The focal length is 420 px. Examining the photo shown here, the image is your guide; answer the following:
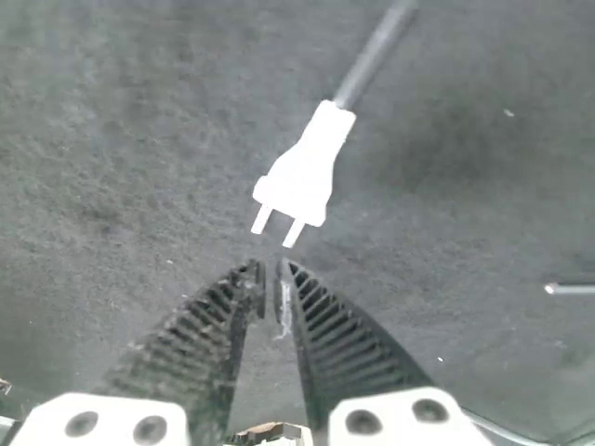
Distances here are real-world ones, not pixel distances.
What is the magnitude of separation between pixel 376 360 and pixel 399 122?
7.6 centimetres

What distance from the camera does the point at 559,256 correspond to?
161 millimetres

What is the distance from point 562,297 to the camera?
174 millimetres

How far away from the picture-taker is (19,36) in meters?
0.128

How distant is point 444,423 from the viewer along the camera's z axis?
7.3 centimetres

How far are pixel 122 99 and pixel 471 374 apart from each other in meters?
0.201

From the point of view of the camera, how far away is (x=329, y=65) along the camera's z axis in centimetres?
12.5

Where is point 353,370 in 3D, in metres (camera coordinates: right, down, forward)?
(0.013, 0.032, 0.088)

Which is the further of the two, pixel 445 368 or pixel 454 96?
pixel 445 368

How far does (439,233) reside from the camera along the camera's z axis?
6.27 inches

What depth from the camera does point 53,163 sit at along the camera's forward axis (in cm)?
15.5

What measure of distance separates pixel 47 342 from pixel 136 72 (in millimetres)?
170

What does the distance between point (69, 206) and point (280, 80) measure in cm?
10.0

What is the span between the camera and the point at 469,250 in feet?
0.534

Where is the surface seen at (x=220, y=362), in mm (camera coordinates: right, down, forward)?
(-15, 31, 89)

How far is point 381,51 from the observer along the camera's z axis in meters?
0.121

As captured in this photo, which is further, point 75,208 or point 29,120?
point 75,208

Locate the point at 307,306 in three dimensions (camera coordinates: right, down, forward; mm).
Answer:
(4, 24, 112)

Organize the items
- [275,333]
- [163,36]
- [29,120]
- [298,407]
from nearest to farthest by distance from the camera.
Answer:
[163,36]
[29,120]
[275,333]
[298,407]

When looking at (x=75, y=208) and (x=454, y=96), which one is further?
(x=75, y=208)

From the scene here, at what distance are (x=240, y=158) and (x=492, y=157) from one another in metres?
0.084

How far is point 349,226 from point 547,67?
8.0 cm

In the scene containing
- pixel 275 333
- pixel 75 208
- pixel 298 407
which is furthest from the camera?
pixel 298 407
